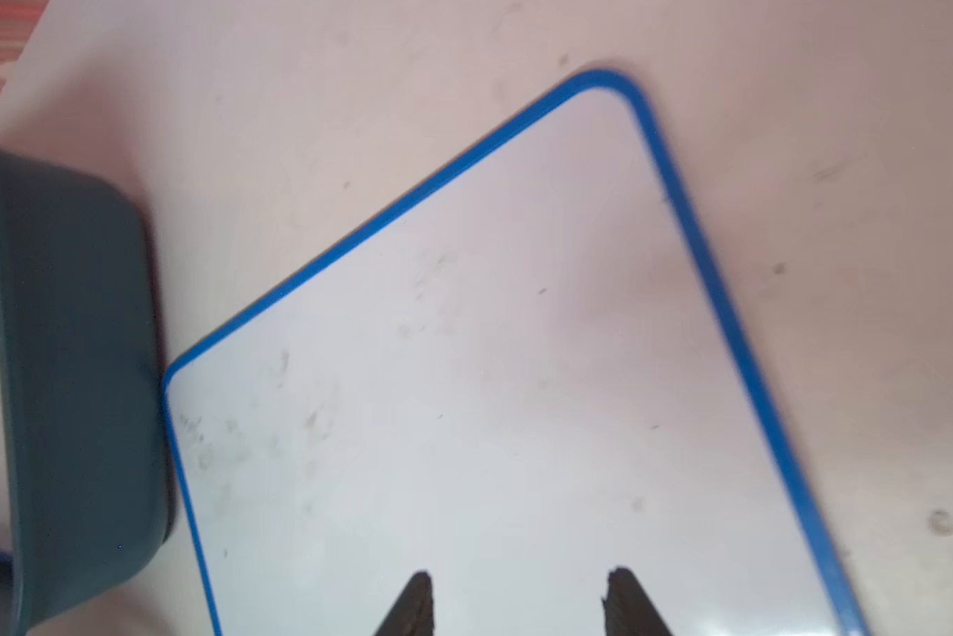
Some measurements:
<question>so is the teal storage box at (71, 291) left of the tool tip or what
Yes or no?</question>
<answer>yes</answer>
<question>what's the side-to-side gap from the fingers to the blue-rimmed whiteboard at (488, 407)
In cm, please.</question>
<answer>left by 1.6 centimeters</answer>
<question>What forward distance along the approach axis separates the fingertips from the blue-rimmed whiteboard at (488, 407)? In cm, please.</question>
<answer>9.0 centimeters</answer>
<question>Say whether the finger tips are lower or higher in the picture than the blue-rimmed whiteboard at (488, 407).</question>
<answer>lower</answer>
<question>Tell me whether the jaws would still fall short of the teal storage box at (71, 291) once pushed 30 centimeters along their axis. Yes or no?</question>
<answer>no</answer>
